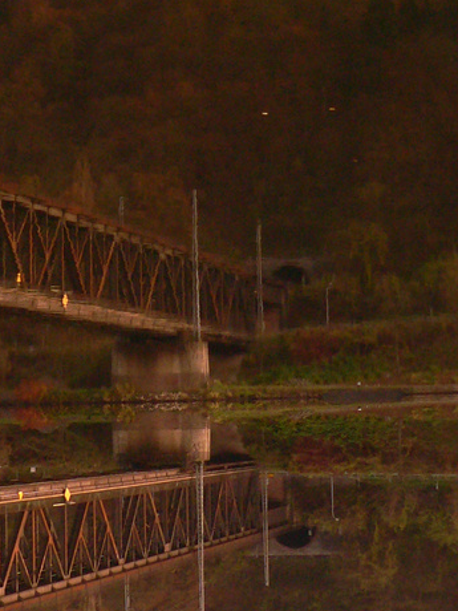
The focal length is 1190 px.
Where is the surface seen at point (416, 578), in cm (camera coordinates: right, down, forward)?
(176, 256, 1130)

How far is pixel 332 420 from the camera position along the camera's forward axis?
45363 mm

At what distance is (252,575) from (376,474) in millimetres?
10814

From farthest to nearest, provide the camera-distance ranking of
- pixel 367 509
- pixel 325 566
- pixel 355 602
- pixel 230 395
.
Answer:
pixel 230 395 > pixel 367 509 > pixel 325 566 > pixel 355 602

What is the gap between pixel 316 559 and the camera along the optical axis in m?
12.8

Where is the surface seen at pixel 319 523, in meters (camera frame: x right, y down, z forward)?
(1.19, 2.86, 15.77)

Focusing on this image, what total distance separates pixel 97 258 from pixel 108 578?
4722cm

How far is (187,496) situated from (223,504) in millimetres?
1511

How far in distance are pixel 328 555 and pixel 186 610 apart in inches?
126

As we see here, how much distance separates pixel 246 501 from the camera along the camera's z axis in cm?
1846

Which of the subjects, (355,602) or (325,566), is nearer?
(355,602)

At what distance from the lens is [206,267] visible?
72011mm

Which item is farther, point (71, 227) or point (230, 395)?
point (230, 395)

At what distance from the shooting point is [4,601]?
36.0 ft

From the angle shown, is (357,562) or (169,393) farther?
(169,393)

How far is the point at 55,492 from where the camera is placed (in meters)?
20.8

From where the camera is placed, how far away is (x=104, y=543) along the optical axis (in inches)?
572

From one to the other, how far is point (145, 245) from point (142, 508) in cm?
4313

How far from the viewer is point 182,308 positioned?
221 feet

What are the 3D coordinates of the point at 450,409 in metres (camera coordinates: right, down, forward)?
(9.29, 4.36, 49.92)

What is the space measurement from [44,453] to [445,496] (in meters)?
16.5

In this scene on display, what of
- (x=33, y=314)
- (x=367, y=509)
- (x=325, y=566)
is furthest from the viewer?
(x=33, y=314)

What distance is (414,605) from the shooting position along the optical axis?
995cm
